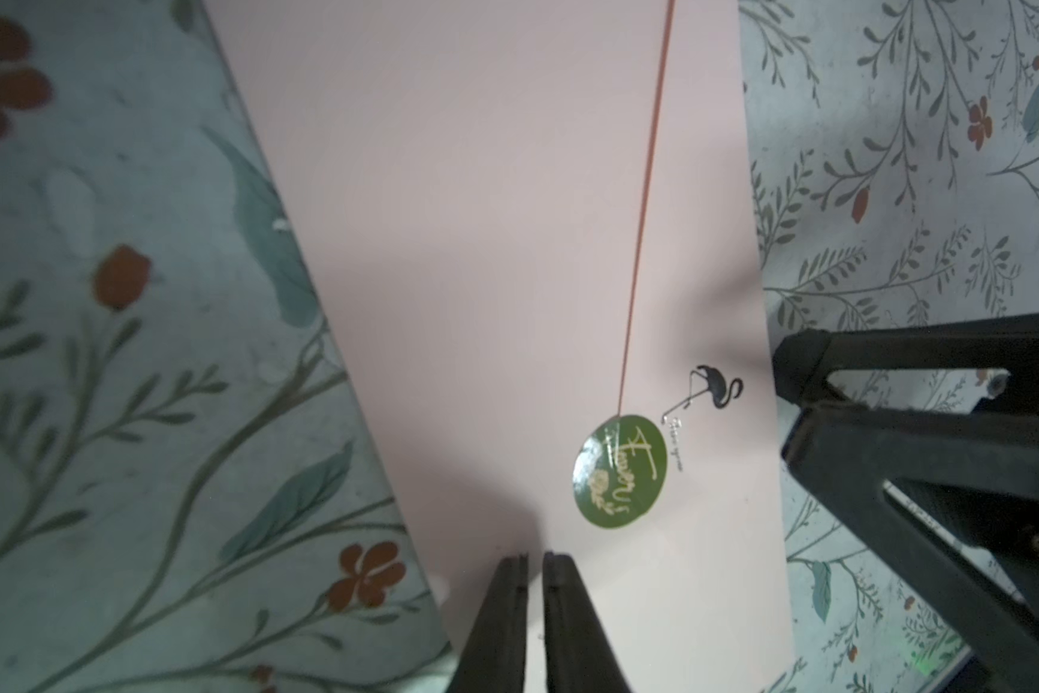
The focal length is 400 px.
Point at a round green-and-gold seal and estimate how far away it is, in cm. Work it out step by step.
Location: (622, 470)
Opposite edges: (611, 528), (628, 415)
Apparent size = sqrt((628 - 611)**2 + (528 - 415)**2) = 114 px
Real size ~ 2.7 cm
Depth = focal length * real size / apparent size = 400 * 2.7 / 114 = 9.5 cm
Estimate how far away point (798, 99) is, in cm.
11.0
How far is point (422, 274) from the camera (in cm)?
7.6
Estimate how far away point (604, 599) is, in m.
0.10
